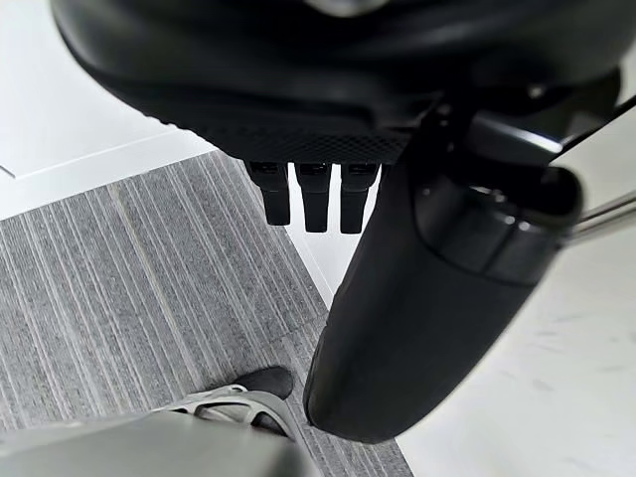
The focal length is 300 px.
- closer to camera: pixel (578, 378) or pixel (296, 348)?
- pixel (578, 378)
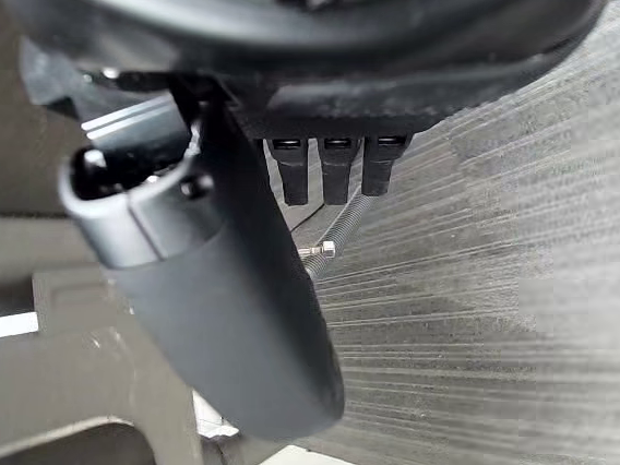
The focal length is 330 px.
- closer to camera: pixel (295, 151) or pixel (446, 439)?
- pixel (295, 151)
